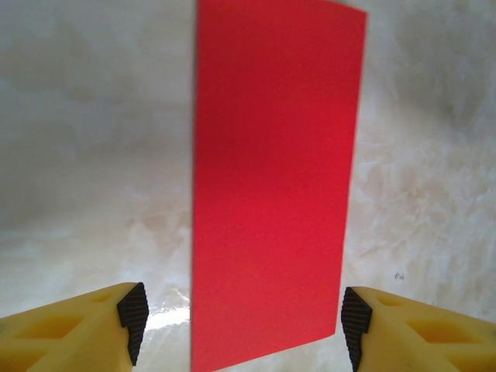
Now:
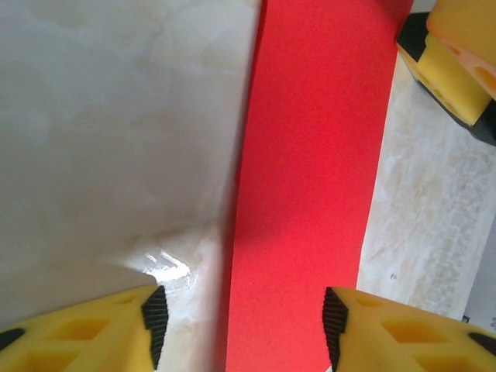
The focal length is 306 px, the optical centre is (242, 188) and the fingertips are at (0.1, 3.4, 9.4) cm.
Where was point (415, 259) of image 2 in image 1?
[427, 262]
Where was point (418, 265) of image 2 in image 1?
[435, 269]
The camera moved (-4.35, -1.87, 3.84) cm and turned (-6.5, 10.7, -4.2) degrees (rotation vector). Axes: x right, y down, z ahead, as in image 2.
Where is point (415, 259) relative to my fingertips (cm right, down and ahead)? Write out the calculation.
In image 1: (427, 262)
Lens distortion: small
Without the rotation = (427, 262) rotated by (6.5, -10.7, 4.2) degrees = (349, 231)
Shift in x = 349 - 415 = -66 px
Pixels from centre = 349 - 242 = 107 px
Depth = (focal length · move right - pixels from centre · move ahead) / shift = (306 · (-4.35) - 107 · 3.84) / (-66) = (-1331.1 - 410.88) / (-66) = -1741.98 / (-66) = 26.4 cm
Right of the camera = (x - centre x) · depth / focal length = (415 - 242) · 26.4 / 306 = 14.9 cm
Down from the camera = (y - centre y) · depth / focal length = (259 - 188) · 26.4 / 306 = 6.1 cm
Offset = (right, down, depth) - fingertips = (14.9, 6.1, 26.4) - (0.1, 3.4, 9.4) = (14.8, 2.7, 17.0) cm
Between the fingers? no
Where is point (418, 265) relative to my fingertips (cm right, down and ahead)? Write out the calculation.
In image 1: (435, 269)
Lens distortion: small
Without the rotation = (435, 269) rotated by (6.5, -10.7, 4.2) degrees = (355, 238)
Shift in x = 355 - 418 = -63 px
Pixels from centre = 355 - 242 = 113 px
Depth = (focal length · move right - pixels from centre · move ahead) / shift = (306 · (-4.35) - 113 · 3.84) / (-63) = (-1331.1 - 433.92) / (-63) = -1765.02 / (-63) = 28.0 cm
Right of the camera ≈ 16.4 cm
Down from the camera ≈ 7.1 cm
Offset = (right, down, depth) - fingertips = (16.4, 7.1, 28.0) - (0.1, 3.4, 9.4) = (16.3, 3.7, 18.6) cm
Between the fingers? no
